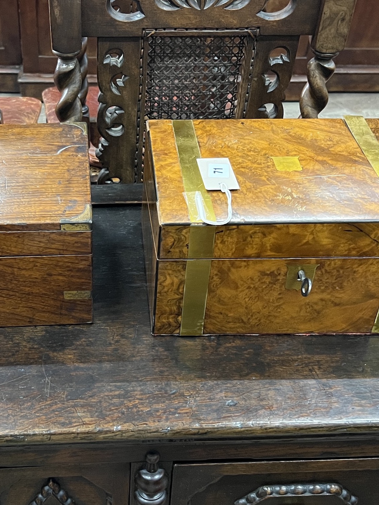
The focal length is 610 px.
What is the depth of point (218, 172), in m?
0.900
